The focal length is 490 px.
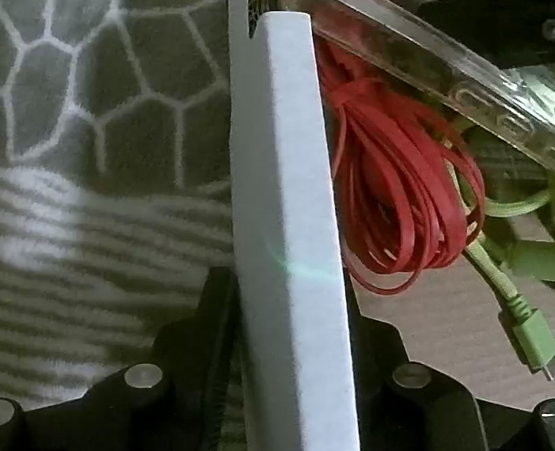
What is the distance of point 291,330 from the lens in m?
0.07

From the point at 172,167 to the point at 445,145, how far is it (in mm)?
75

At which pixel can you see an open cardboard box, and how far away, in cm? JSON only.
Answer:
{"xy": [511, 362], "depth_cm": 13.8}

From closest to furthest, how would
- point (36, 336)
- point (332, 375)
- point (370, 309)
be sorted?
point (332, 375) < point (36, 336) < point (370, 309)

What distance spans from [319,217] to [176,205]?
0.07 meters

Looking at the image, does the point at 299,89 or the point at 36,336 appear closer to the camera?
the point at 299,89

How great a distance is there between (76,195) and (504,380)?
14.0 cm

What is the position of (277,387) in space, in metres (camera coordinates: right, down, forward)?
(0.000, 0.026, 0.075)

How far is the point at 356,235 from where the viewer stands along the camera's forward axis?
12.6cm

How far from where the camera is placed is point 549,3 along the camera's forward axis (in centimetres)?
7.9

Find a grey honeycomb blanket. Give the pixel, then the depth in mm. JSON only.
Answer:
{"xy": [62, 30], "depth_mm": 133}

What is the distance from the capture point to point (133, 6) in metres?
0.14

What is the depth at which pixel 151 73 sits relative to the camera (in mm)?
137

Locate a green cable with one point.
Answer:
(544, 259)

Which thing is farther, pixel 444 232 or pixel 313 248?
pixel 444 232

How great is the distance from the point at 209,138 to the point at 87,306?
58mm

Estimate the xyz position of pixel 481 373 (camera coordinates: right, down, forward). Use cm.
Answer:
(6.3, 4.7, 13.5)

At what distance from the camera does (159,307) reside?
12.1 centimetres

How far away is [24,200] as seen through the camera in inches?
4.67

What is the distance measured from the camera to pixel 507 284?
0.14 metres

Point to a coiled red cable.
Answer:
(385,189)
